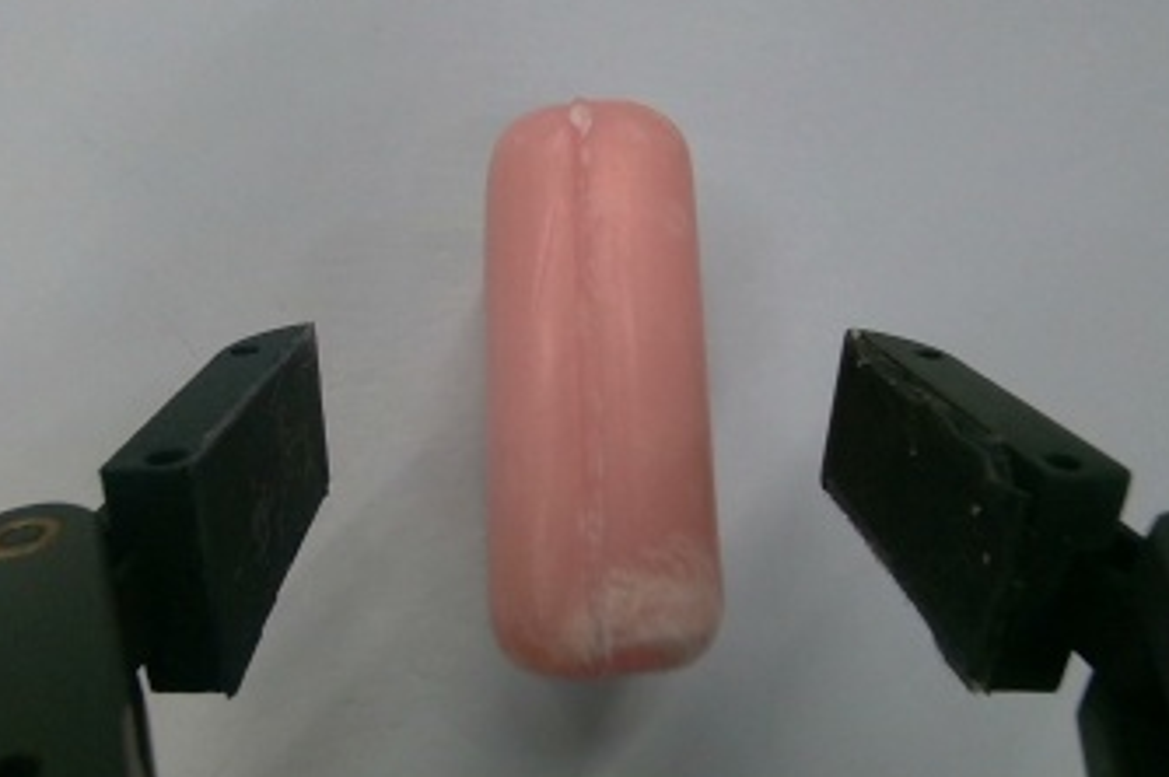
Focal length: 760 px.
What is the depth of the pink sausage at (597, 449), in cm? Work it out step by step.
Real size ≈ 7.5 cm
Edges: (576, 102), (611, 672)
Apparent size = sqrt((611 - 576)^2 + (672 - 102)^2) = 571 px
Distance from the camera = focal length * real size / apparent size = 760 * 7.5 / 571 = 10.0 cm
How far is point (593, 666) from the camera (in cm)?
9.2
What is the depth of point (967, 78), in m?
0.170
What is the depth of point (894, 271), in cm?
16.0
